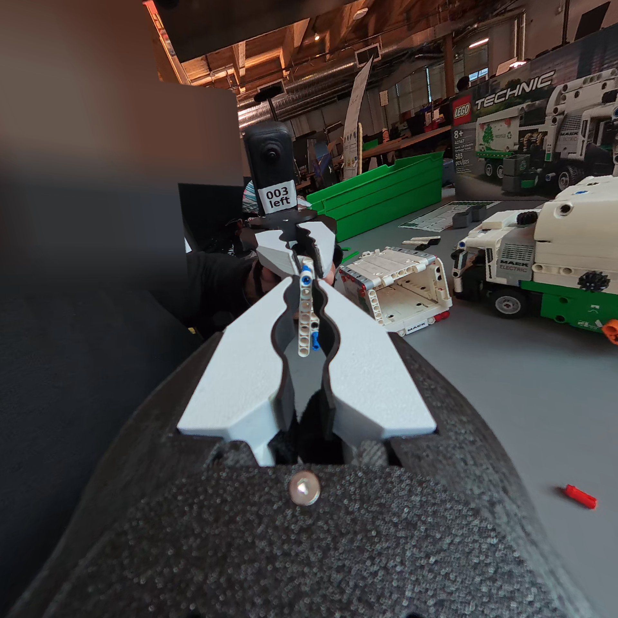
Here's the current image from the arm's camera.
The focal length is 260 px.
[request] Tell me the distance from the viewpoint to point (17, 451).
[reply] 156 millimetres.
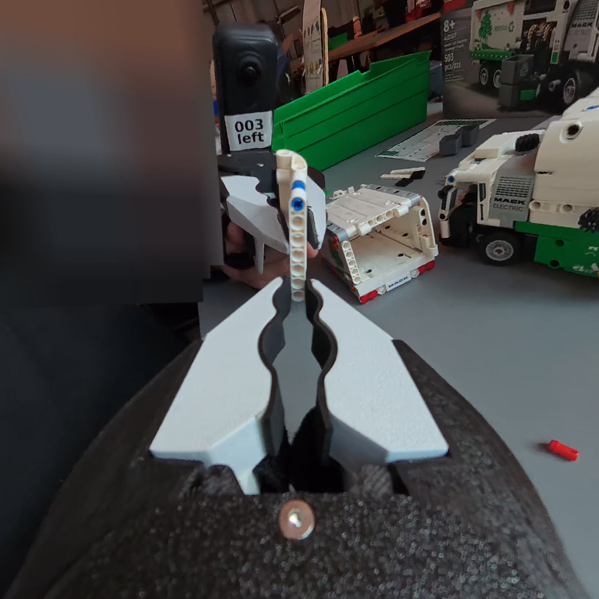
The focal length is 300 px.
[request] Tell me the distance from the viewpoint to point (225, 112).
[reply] 242 millimetres.
